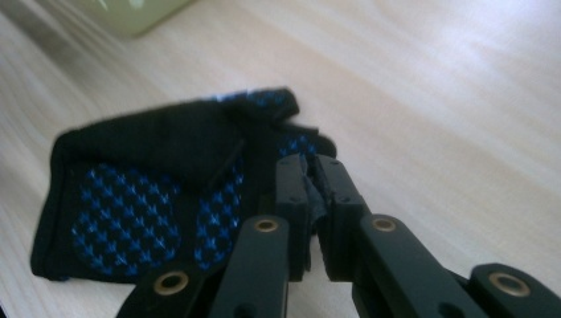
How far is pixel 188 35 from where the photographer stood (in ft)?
0.608

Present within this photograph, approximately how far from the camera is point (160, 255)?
0.328 ft

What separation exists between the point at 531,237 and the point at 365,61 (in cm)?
11.8

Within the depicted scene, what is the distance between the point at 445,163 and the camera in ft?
0.455

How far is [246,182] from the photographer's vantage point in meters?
0.110

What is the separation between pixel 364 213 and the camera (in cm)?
7.5

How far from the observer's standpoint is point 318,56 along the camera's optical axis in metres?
0.173

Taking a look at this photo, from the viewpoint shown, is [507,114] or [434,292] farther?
[507,114]

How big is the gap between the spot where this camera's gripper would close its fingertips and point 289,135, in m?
0.021

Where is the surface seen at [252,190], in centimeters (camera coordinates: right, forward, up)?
(-1.0, 10.7, -1.2)

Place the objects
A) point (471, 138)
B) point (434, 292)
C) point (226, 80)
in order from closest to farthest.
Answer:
1. point (434, 292)
2. point (471, 138)
3. point (226, 80)

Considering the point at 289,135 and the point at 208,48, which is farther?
the point at 208,48

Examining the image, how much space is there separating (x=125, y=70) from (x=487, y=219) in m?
0.207

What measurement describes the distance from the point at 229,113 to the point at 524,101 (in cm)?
15.7

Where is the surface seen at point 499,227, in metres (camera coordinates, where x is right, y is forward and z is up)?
(0.096, 0.124, -0.030)

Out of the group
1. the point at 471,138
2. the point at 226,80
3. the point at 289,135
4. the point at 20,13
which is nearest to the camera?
the point at 289,135

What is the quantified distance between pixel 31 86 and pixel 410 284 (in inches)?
8.61

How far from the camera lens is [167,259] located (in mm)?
95

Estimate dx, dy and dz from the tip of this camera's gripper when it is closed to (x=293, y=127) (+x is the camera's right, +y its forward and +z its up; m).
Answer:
(-0.003, 0.018, 0.021)

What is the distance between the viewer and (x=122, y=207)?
4.80 inches

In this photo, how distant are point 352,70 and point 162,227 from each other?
130mm

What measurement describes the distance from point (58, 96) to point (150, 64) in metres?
0.054

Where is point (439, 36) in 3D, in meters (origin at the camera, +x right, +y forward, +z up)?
(0.100, 0.178, 0.076)

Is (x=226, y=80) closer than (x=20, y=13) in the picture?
Yes

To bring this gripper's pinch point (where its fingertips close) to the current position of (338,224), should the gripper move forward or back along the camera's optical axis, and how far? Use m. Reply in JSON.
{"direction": "back", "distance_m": 0.037}

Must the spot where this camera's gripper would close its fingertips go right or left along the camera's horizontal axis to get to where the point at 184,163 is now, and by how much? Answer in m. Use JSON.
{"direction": "left", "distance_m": 0.050}

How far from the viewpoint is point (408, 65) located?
0.550ft
